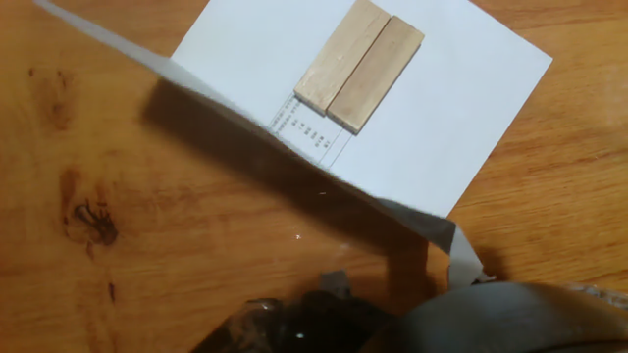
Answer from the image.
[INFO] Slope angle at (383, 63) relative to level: 2 deg
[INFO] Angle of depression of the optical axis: 86 deg
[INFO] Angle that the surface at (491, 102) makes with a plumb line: 90 deg
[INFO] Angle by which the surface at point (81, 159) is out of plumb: 90 deg
